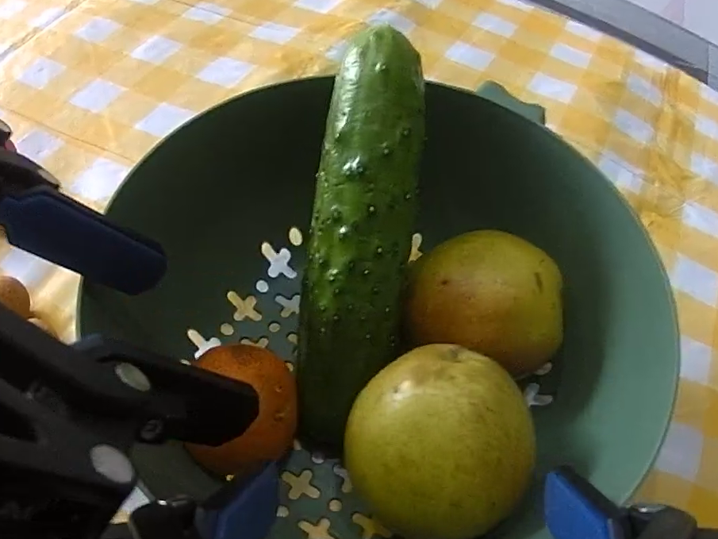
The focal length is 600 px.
Prompt: A horizontal line sweeps down the photo from the top edge. Which of the yellow fruit at (x=438, y=436) or the cucumber does it touch first?
Response: the cucumber

Prompt: Which side of the photo is the green colander bowl at (x=222, y=192) not on, right or left?
Response: right

Prompt: Scanning this photo from bottom to top, which do you reach first, the yellow fruit at (x=438, y=436) or the cucumber?
Response: the yellow fruit

